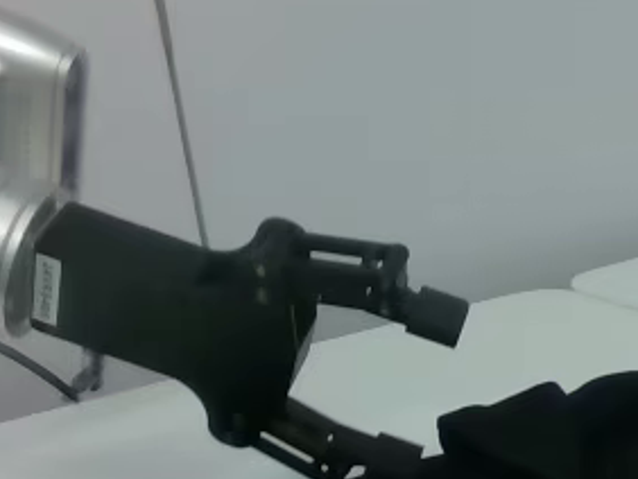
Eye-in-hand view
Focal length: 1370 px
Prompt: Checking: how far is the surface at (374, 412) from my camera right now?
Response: About 68.5 cm.

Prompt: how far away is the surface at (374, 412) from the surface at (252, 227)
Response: About 21.9 cm.

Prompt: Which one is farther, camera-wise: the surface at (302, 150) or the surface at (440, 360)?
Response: The surface at (302, 150).

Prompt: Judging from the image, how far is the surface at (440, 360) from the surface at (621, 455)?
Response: About 21.5 cm.

